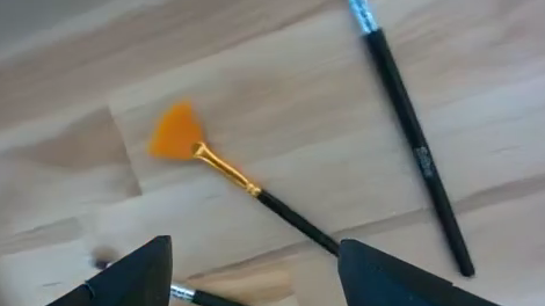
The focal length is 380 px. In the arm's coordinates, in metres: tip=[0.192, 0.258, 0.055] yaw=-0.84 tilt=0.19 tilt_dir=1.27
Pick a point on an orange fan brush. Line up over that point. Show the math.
Orange fan brush: pixel (253, 189)
Where the gripper would land: (258, 215)
Error right in the image ≈ -0.002 m
Error up in the image ≈ 0.011 m
Image right, in the arm's axes = (cos(yaw), sin(yaw)) = (cos(-0.84), sin(-0.84)) = (0.667, -0.745)
Image up, in the arm's axes = (-sin(yaw), cos(yaw)) = (0.745, 0.667)
Move = error right × image right + error up × image up = -0.002 × (0.667, -0.745) + 0.011 × (0.745, 0.667) = (0.007, 0.009) m
Goal = tip + move = (0.192, 0.258) + (0.007, 0.009) = (0.199, 0.267) m
Length of the move = √(0.007² + 0.009²) = 0.011 m
Lined up before moving (within 0.02 m)? 0.011 < 0.02, so yes
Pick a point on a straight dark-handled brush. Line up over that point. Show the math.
Straight dark-handled brush: pixel (409, 126)
Where the gripper would land: (258, 215)
Error right in the image ≈ 0.054 m
Error up in the image ≈ 0.035 m
Image right, in the arm's axes = (cos(yaw), sin(yaw)) = (cos(-0.84), sin(-0.84)) = (0.667, -0.745)
Image up, in the arm's axes = (-sin(yaw), cos(yaw)) = (0.745, 0.667)
Move = error right × image right + error up × image up = 0.054 × (0.667, -0.745) + 0.035 × (0.745, 0.667) = (0.062, -0.017) m
Goal = tip + move = (0.192, 0.258) + (0.062, -0.017) = (0.254, 0.241) m
Length of the move = √(0.062² + (-0.017)²) = 0.064 m
Lined up before moving (within 0.02 m)? 0.064 ≥ 0.02, so no
